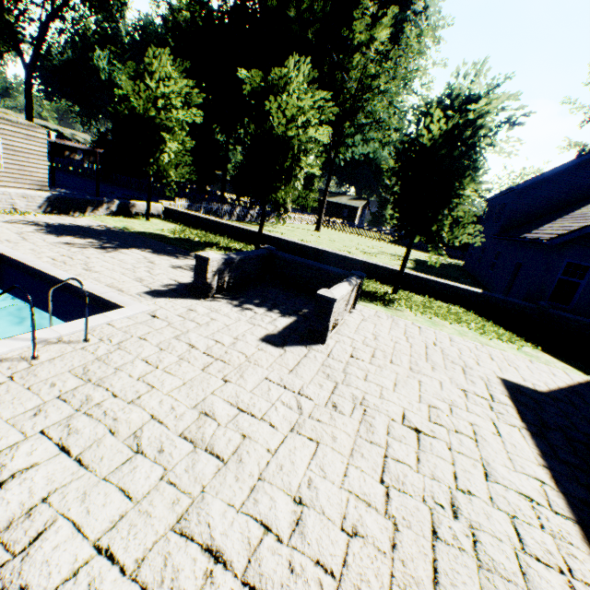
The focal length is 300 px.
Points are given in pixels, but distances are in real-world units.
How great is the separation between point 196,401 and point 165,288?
4318 millimetres

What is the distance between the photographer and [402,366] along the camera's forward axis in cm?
606

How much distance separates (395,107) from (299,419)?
6241cm

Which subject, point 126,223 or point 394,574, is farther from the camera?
point 126,223

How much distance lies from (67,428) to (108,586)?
1.64 metres

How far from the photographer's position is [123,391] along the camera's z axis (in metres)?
3.73

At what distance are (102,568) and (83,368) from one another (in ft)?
8.50

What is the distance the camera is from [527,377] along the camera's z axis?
6.90 m

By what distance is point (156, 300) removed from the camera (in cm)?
651

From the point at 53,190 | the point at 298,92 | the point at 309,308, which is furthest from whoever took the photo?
the point at 53,190

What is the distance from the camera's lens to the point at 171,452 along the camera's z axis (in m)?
3.06

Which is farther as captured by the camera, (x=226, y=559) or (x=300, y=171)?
(x=300, y=171)

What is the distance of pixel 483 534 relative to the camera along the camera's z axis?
2936 mm

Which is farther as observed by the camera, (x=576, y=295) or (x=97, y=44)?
(x=97, y=44)

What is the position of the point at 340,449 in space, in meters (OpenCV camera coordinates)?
(0.56, 1.88, 3.59)

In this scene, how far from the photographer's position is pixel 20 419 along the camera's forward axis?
3.04 metres

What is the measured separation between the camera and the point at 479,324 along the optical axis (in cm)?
1018

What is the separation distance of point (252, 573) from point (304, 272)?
779 centimetres

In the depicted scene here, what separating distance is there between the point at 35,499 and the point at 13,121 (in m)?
20.8

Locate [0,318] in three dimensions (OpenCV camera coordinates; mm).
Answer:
(-7925, 633, 7938)

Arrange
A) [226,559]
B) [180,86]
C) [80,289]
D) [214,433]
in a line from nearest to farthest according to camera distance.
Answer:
[226,559] < [214,433] < [80,289] < [180,86]

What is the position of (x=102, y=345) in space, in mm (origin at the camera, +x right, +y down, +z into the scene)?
(-2970, 776, 4559)

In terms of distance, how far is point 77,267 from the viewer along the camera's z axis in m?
7.39
